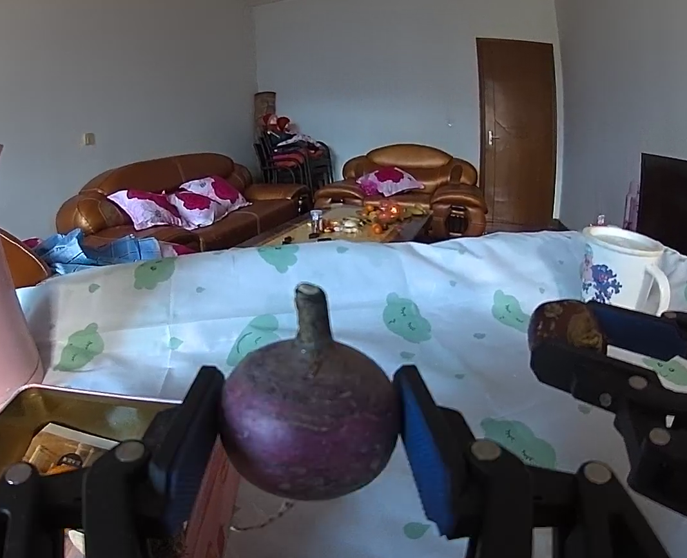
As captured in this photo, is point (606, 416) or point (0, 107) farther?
point (0, 107)

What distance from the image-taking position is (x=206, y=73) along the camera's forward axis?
3422 millimetres

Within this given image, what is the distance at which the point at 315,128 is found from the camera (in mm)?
4331

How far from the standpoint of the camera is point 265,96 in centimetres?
436.0

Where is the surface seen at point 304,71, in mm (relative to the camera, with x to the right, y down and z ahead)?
(-416, -2430, 4143)

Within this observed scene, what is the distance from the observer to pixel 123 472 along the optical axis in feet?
0.209

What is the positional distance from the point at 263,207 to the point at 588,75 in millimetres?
3166

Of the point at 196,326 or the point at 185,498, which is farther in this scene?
the point at 196,326

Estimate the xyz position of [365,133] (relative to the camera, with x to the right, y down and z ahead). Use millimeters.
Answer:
(268, -1626, 4198)

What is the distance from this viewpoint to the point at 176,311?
13.83 inches

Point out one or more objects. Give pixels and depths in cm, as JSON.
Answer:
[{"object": "stub stem", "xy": [314, 319], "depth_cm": 9.8}]

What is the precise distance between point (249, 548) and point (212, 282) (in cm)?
26.9

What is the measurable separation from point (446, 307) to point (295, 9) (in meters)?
4.821

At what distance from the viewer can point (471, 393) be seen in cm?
27.5

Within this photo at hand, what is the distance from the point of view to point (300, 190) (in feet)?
11.680

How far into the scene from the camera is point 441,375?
0.296m

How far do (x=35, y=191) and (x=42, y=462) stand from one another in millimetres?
2575
